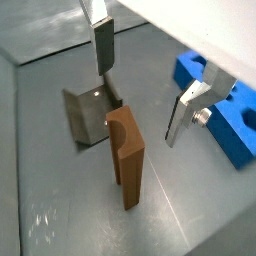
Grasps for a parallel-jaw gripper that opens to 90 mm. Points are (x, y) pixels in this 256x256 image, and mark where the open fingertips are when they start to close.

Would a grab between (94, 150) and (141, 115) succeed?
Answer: Yes

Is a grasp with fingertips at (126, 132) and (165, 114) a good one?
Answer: No

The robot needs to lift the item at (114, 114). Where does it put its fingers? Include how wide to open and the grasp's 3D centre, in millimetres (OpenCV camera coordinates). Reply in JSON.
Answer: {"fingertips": [[100, 163], [153, 138]], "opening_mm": 71, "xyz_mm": [4, 20, 194]}

